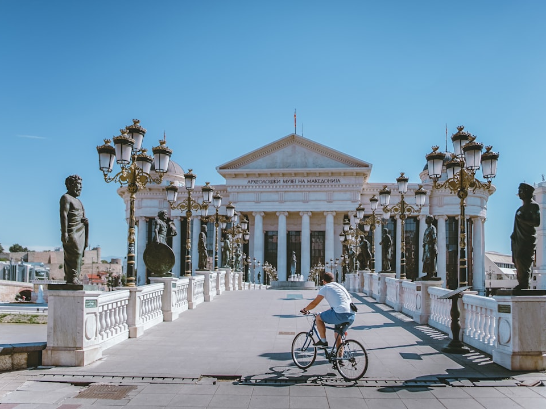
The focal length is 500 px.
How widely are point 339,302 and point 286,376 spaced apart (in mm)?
1494

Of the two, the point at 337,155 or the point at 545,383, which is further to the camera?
the point at 337,155

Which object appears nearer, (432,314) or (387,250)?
(432,314)

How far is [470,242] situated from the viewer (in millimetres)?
65000

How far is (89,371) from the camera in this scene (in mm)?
8609

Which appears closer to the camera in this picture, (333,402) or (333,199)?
(333,402)

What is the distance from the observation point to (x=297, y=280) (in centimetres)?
4787

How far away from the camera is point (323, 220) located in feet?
217

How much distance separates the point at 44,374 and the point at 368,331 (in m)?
8.07

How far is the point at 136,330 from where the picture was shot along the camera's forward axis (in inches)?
474

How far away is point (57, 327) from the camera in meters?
9.04

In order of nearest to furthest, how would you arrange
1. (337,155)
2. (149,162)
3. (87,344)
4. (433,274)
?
(87,344)
(149,162)
(433,274)
(337,155)

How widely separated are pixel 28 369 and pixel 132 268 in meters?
3.93

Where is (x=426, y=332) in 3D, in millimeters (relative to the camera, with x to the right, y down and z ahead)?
(4007, 3353, 13148)

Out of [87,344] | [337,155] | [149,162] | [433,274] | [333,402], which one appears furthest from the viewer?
[337,155]

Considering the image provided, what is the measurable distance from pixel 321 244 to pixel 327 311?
57940 mm

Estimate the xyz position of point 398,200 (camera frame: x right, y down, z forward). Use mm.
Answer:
(16030, -542, 64000)

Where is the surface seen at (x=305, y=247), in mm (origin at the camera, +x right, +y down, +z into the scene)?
(4004, 5329, 61594)

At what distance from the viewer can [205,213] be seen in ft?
74.3

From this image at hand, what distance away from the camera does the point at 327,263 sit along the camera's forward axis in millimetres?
57781

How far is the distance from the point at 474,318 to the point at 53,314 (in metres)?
8.44

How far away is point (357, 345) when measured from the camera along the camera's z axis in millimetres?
7918

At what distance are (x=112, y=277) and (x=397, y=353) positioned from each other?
229 ft
